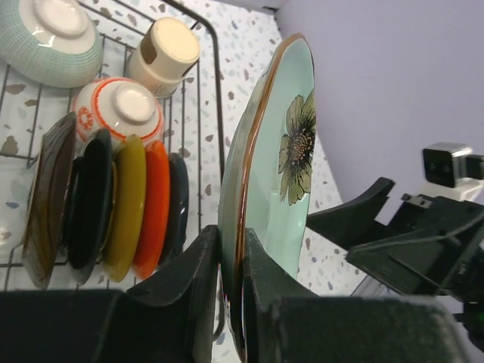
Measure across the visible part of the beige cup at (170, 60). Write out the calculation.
Actual size ≈ 6.6 cm
Endpoints: (142, 39), (186, 72)
Apparent size = √((186 − 142)² + (72 − 39)²) = 55 px
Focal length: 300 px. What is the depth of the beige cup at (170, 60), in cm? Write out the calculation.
Distance = focal length × actual size / apparent size = 300 × 6.6 / 55 = 36.0 cm
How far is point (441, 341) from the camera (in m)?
0.03
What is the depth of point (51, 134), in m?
0.23
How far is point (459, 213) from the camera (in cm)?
25.2
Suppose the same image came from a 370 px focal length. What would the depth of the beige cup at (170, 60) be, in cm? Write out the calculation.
Distance = focal length × actual size / apparent size = 370 × 6.6 / 55 = 44.4 cm
